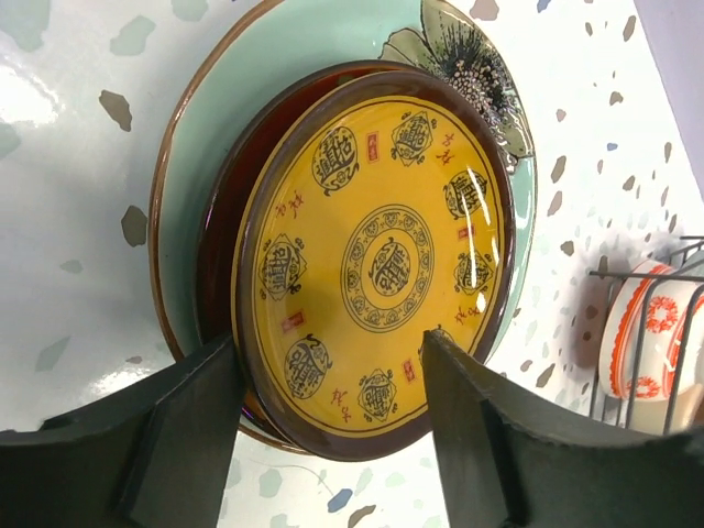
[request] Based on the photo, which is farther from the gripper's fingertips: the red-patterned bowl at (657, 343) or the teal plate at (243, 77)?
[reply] The red-patterned bowl
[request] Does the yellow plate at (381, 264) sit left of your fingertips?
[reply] Nope
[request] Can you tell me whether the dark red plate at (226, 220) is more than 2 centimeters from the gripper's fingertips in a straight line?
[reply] Yep
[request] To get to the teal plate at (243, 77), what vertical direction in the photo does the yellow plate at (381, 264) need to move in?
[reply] Up
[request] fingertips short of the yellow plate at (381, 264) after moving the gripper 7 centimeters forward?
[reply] Nope
